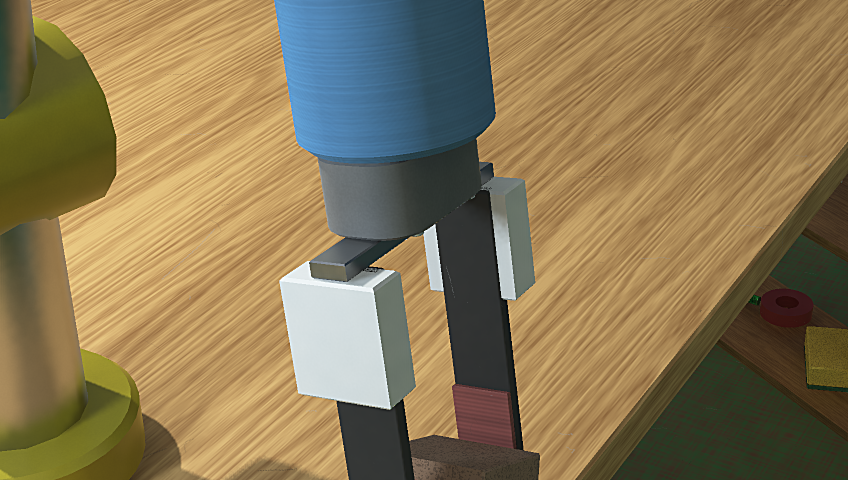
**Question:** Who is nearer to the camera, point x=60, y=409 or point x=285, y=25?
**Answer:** point x=285, y=25

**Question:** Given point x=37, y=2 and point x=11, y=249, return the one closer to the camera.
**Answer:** point x=11, y=249

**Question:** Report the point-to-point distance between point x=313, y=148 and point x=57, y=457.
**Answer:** 0.342 meters

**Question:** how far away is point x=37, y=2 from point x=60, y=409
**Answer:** 0.730 meters

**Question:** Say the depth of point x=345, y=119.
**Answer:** 0.457 meters

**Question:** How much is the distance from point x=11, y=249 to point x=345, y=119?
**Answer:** 0.301 meters

